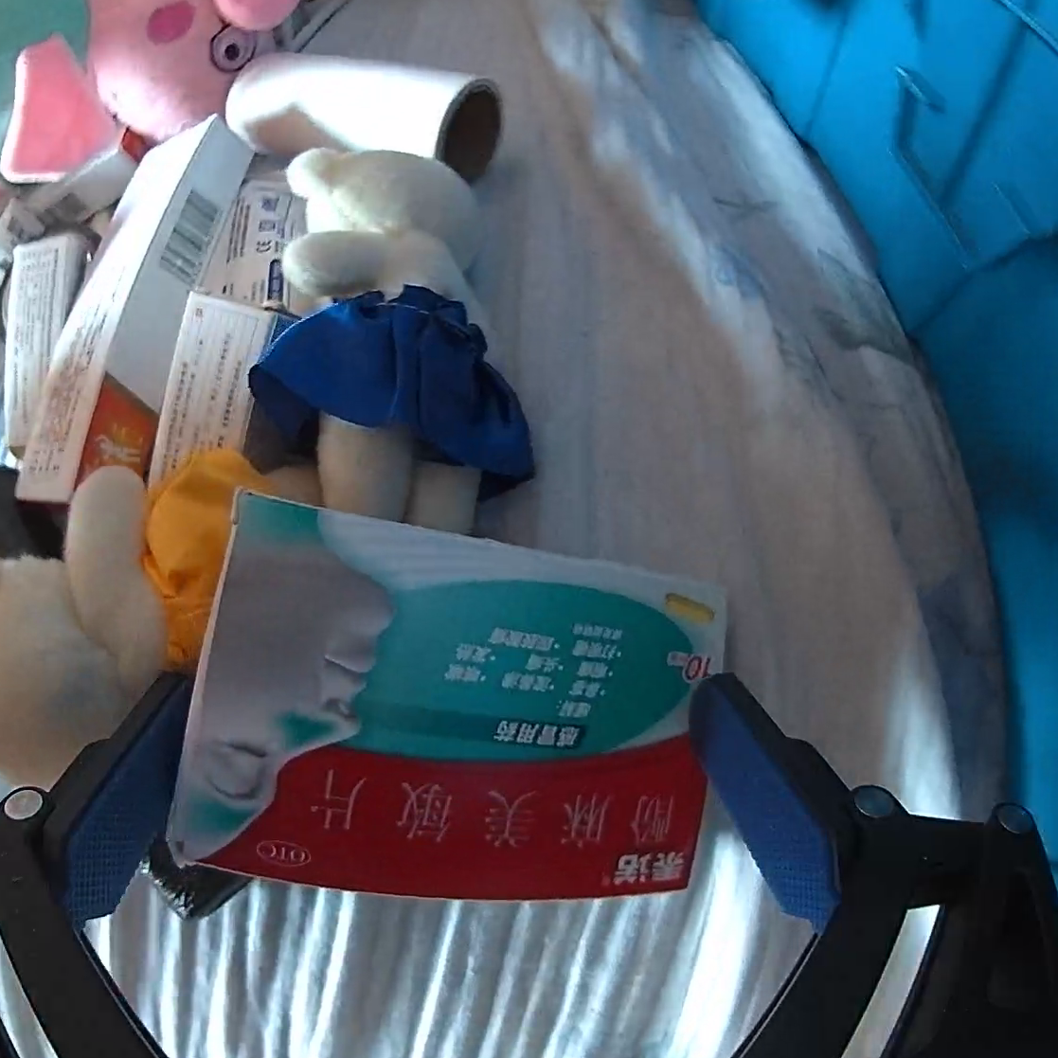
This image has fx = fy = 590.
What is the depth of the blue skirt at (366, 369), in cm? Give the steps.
Real size ≈ 5.6 cm
Opposite edges: (272, 345), (522, 411)
Apparent size = √((522 - 272)² + (411 - 345)²) = 259 px
Distance from the camera = focal length · real size / apparent size = 590 · 5.6 / 259 = 12.8 cm
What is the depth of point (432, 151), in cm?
15.0
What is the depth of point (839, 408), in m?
0.133
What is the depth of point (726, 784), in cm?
8.8
